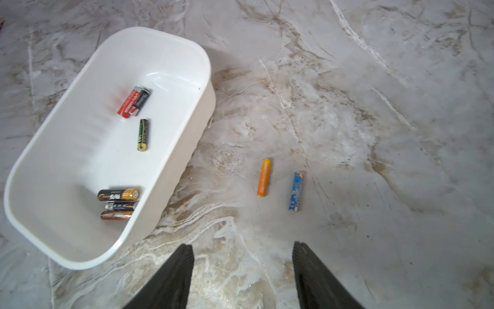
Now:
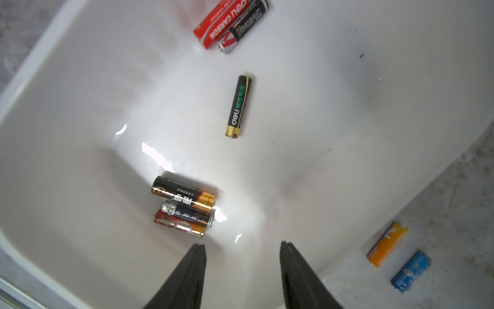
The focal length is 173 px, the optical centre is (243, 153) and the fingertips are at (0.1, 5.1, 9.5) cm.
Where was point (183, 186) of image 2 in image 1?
[116, 188]
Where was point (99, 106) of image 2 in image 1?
[71, 158]
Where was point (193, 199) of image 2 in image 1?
[120, 194]
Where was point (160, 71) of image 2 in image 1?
[105, 135]
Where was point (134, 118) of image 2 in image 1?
[93, 162]
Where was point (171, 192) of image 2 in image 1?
[108, 195]
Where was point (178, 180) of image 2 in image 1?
[115, 187]
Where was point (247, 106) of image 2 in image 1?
[148, 133]
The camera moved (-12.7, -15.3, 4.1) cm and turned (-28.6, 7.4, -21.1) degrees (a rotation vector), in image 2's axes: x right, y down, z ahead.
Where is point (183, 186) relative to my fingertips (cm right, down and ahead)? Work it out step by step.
Match in image 1: (116, 188)
Lens distortion: small
With the camera's turn undone = (116, 188) rotated by (28.6, -7.4, 21.1) degrees = (74, 34)
Shift in y = 34 - 186 = -152 px
Pixels from centre = 34 - 153 = -119 px
Depth = (focal length × move down - pixels from centre × move ahead) / shift = (173 × (-15.3) - (-119) × 4.1) / (-152) = (-2646.9 - (-487.9)) / (-152) = -2159 / (-152) = 14.2 cm
Right of the camera ≈ -4.9 cm
Down from the camera ≈ 2.5 cm
From the fingertips = (right, down, depth) - fingertips = (-4.9, 2.5, 14.2) - (0.1, 5.1, 9.5) = (-5.0, -2.6, 4.7) cm
Between the fingers? no
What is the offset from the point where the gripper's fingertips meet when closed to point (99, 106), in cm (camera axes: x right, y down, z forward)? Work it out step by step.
Match in image 1: (71, 158)
Lens distortion: small
With the camera's turn undone = (71, 158) rotated by (28.6, -7.4, 21.1) degrees = (-4, -46)
Shift in y = -46 - 106 = -152 px
Pixels from centre = -46 - 153 = -199 px
Depth = (focal length × move down - pixels from centre × move ahead) / shift = (173 × (-15.3) - (-199) × 4.1) / (-152) = (-2646.9 - (-815.9)) / (-152) = -1831 / (-152) = 12.0 cm
Right of the camera ≈ -10.0 cm
Down from the camera ≈ -3.0 cm
From the fingertips = (right, down, depth) - fingertips = (-10.0, -3.0, 12.0) - (0.1, 5.1, 9.5) = (-10.1, -8.1, 2.5) cm
Between the fingers? no
